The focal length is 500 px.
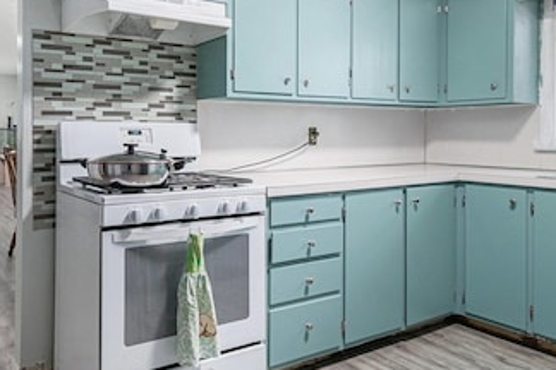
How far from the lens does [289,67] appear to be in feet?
9.16

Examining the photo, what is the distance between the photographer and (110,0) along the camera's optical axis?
187 centimetres

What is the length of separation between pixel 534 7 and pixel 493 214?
139cm

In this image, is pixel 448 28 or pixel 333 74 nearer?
pixel 333 74

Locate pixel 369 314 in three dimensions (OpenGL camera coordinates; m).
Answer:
(0.46, -0.68, -2.85)

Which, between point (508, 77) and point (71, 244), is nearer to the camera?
point (71, 244)

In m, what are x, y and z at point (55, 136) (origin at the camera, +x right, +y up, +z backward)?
(-1.06, 0.23, -2.22)

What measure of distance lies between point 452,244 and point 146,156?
2098mm

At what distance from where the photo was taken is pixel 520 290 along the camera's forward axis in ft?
10.2

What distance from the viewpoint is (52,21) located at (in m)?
2.17

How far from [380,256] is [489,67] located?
1483 millimetres

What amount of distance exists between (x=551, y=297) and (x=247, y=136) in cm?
182

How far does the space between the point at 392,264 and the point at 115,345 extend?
66.1 inches

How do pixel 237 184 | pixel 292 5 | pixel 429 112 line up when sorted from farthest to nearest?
pixel 429 112, pixel 292 5, pixel 237 184

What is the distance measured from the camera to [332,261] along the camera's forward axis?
2.65 metres

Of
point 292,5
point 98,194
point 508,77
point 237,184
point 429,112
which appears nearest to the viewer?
point 98,194

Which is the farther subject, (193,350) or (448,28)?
(448,28)

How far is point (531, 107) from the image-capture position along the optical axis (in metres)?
3.52

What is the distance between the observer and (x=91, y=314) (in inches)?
71.8

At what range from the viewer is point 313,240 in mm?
2545

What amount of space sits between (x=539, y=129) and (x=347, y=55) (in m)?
1.35

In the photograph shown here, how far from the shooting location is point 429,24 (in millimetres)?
3583

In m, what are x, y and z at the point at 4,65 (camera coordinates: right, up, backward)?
(-5.51, 2.39, -9.09)
